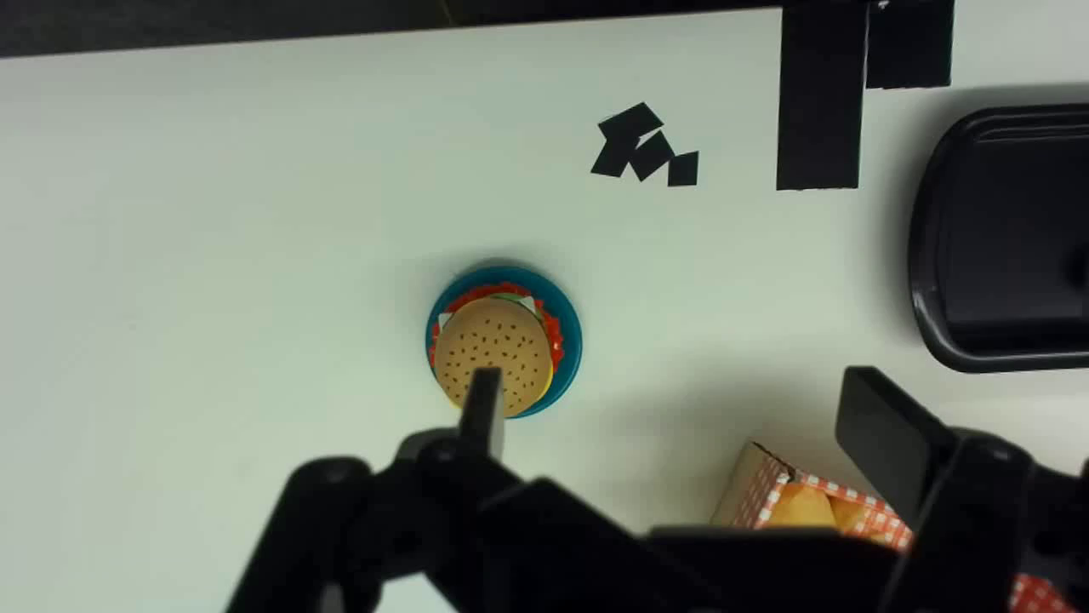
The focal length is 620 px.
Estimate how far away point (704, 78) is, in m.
0.38
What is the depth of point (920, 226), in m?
0.36
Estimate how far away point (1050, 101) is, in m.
0.38
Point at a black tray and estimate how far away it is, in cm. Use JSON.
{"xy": [1012, 248], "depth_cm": 39.4}
